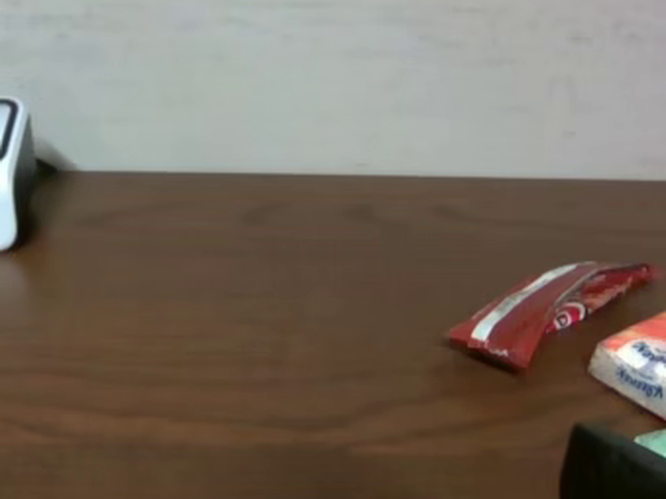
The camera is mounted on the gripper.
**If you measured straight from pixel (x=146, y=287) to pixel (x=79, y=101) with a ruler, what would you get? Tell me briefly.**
Straight-line distance, pixel (x=146, y=287) to pixel (x=79, y=101): 23.0 centimetres.

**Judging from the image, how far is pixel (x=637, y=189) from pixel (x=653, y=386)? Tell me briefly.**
In the real scene, pixel (x=637, y=189) and pixel (x=653, y=386) are separated by 32.9 centimetres, point to point.

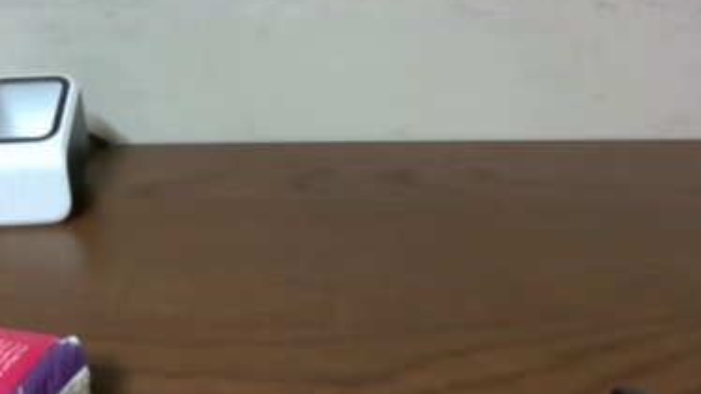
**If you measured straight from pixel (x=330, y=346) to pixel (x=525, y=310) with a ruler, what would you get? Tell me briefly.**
Straight-line distance, pixel (x=330, y=346) to pixel (x=525, y=310): 12.7 centimetres.

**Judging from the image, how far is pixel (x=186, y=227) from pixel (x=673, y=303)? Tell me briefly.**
In the real scene, pixel (x=186, y=227) and pixel (x=673, y=303) are separated by 33.8 centimetres, point to point.

